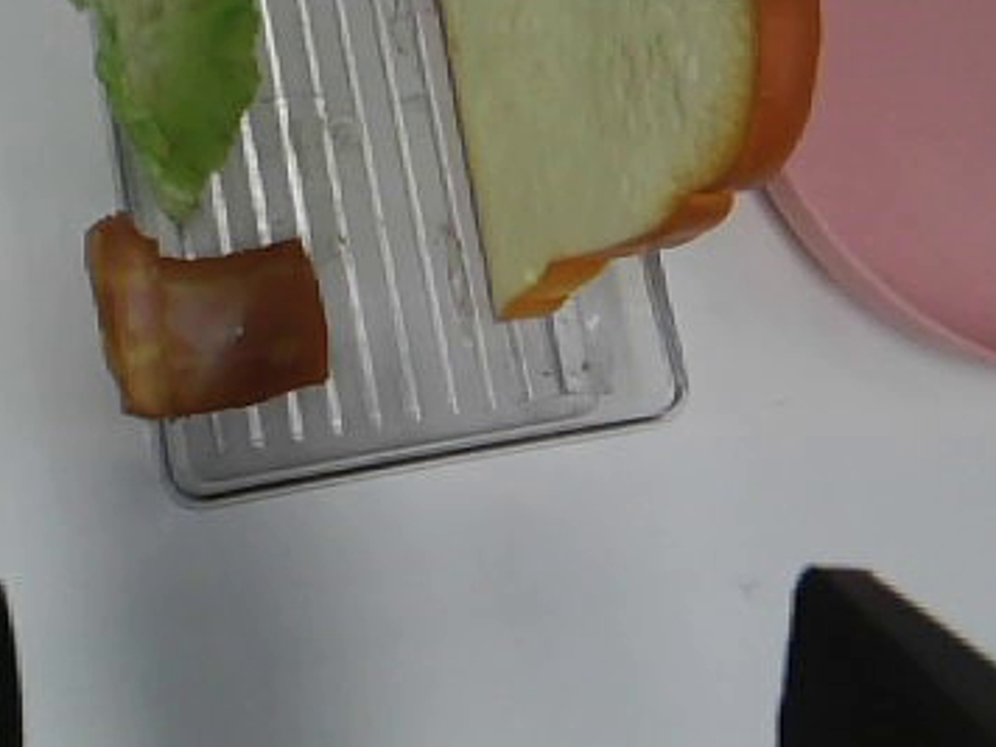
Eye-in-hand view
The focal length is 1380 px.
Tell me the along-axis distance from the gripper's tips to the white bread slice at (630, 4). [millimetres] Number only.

215

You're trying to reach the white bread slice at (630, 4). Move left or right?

right

